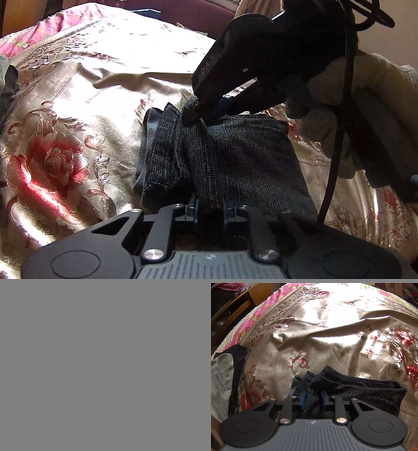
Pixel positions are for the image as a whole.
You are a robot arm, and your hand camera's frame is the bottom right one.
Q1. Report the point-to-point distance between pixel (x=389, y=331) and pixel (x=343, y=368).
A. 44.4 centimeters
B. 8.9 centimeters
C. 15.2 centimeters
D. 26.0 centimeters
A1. D.

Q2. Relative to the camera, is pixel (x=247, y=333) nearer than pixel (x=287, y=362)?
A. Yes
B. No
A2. B.

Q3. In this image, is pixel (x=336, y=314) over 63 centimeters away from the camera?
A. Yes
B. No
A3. B.

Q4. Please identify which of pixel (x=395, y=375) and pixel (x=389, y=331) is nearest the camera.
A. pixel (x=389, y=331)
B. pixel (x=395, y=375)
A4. B.

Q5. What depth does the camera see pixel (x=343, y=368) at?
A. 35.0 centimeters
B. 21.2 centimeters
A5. B.

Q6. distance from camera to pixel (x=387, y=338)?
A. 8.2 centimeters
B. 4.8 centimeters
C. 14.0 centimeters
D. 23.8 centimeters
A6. D.

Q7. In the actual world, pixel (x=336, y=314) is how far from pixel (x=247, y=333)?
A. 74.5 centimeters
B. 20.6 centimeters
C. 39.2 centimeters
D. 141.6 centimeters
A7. C.

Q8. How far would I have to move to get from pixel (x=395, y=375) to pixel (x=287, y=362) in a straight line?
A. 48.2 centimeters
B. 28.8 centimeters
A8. B.

